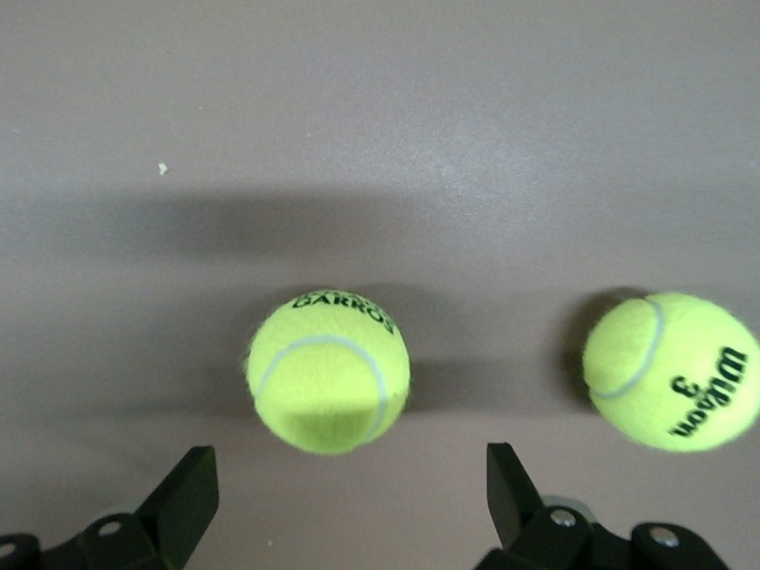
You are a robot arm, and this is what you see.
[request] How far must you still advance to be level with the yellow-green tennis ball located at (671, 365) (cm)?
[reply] 1.4 cm
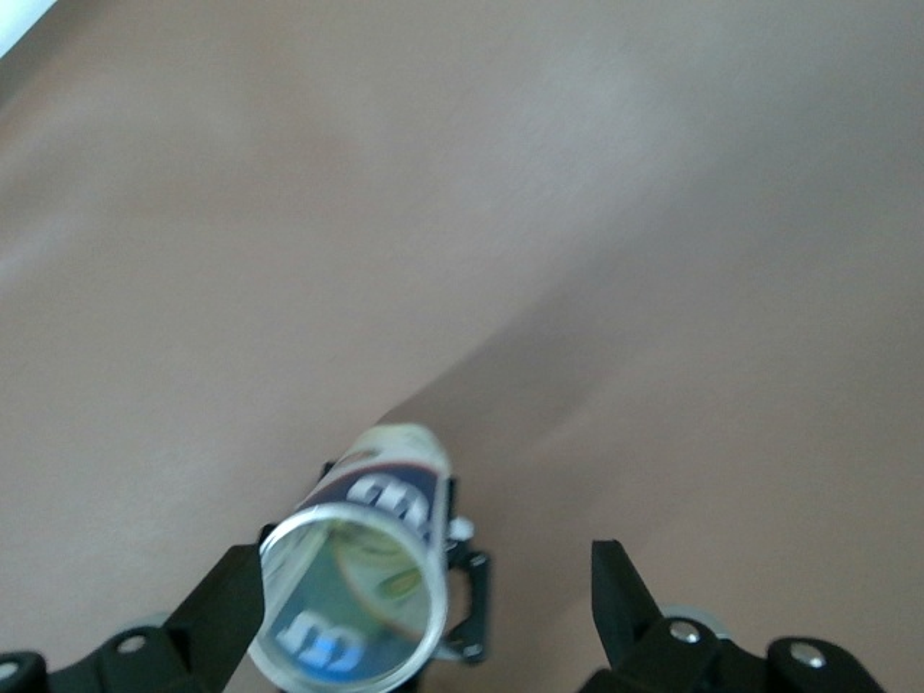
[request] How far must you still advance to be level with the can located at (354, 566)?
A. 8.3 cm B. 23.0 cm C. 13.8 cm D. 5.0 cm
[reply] A. 8.3 cm
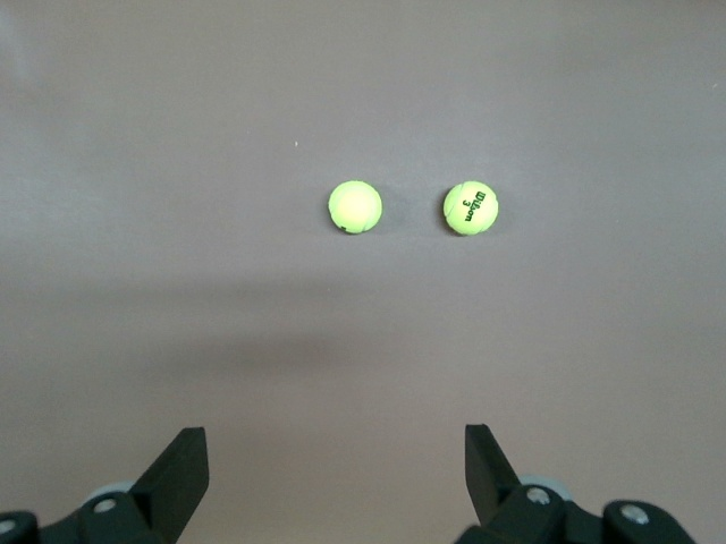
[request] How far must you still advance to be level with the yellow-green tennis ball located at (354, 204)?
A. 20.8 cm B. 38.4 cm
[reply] B. 38.4 cm
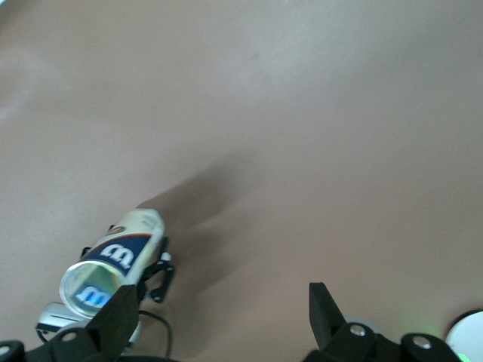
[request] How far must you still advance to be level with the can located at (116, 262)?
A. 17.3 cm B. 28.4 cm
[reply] A. 17.3 cm
